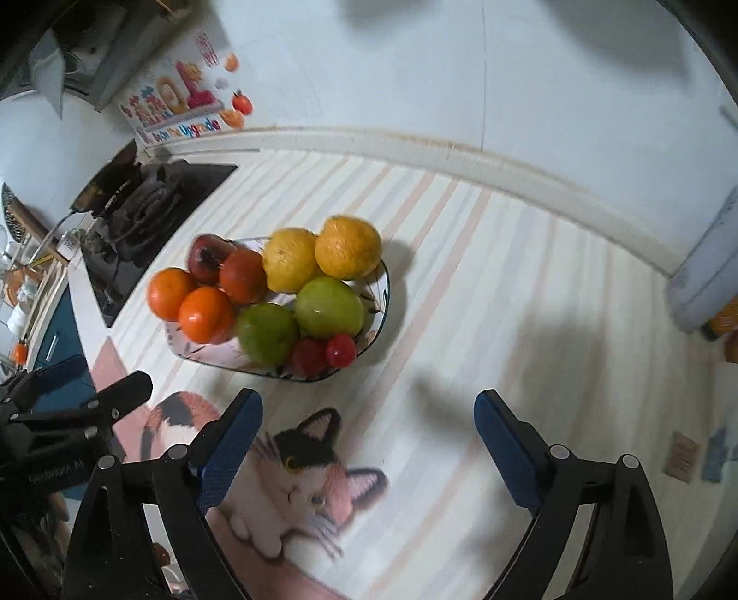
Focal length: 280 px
How far apart, point to point, are point [411, 235] and point [409, 285] in centimeters? -> 6.9 centimetres
how far away is point [544, 141] from the camera in this shot
(Unit: centimeters) -> 23.3 centimetres
Camera-to-point [520, 239] range in centimeters? -> 28.5 centimetres
What's the camera's distance to point [278, 409] in centimeters? -> 24.9 centimetres
From the camera, how far is point [344, 328] in centimeters? -> 22.6 centimetres
